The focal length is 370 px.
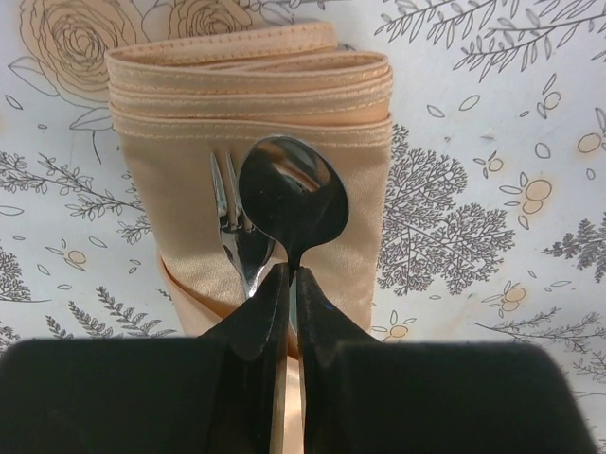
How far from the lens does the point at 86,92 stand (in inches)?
5.06

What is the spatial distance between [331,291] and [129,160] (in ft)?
0.309

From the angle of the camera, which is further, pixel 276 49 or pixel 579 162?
pixel 579 162

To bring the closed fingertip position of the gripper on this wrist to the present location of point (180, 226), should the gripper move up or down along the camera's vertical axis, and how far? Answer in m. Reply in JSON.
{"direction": "up", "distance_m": 0.019}

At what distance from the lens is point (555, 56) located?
12.5 centimetres

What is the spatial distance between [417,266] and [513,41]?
97 millimetres

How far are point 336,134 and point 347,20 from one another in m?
0.039

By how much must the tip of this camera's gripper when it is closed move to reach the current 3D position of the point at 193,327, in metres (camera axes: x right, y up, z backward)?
(-0.045, -0.026, -0.019)

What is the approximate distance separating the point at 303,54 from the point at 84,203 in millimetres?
108

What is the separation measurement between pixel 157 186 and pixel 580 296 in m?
0.209

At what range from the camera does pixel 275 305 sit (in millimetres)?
100

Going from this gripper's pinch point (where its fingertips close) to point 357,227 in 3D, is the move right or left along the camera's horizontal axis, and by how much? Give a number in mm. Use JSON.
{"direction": "right", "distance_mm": 24}

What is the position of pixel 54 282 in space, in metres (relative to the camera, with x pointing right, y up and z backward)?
(-0.115, -0.025, -0.175)

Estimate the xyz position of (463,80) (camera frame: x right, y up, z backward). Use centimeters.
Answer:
(5.9, 5.2, -12.9)

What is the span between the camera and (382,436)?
0.034 metres

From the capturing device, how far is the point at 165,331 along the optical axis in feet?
0.640

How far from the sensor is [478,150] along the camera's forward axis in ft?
0.471

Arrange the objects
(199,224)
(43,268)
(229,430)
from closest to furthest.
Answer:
1. (229,430)
2. (199,224)
3. (43,268)

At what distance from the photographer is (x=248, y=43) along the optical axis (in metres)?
0.112

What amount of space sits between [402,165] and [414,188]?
12 mm

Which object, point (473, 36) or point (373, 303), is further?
point (373, 303)

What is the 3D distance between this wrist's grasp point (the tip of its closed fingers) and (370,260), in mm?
33

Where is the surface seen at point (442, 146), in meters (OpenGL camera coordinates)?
(0.057, 0.032, -0.142)

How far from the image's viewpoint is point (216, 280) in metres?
0.158

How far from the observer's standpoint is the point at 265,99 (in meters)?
0.108

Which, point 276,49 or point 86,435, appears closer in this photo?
point 86,435

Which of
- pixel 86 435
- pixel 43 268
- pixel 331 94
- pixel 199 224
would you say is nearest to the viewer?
pixel 86 435
